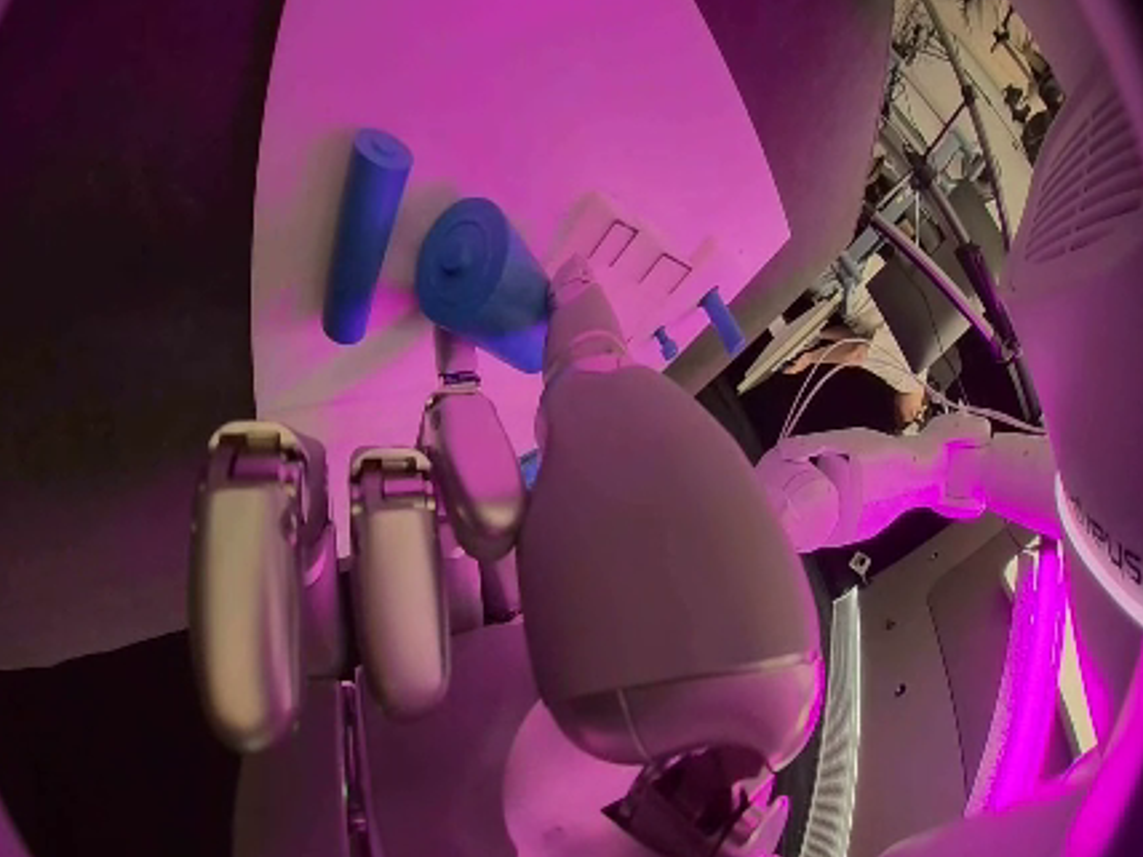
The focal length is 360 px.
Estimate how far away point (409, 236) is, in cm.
10.2
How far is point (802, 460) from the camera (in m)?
0.344
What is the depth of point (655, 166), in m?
0.135
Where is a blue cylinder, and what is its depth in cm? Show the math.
Pixel: (367, 233)
Opposite edges: (343, 344), (385, 134)
Size in the image = sqrt((385 - 343)^2 + (344 - 134)^2) = 214 px
Actual size ≈ 5.4 cm
Distance = focal length * actual size / size in the image = 360 * 5.4 / 214 = 9.1 cm
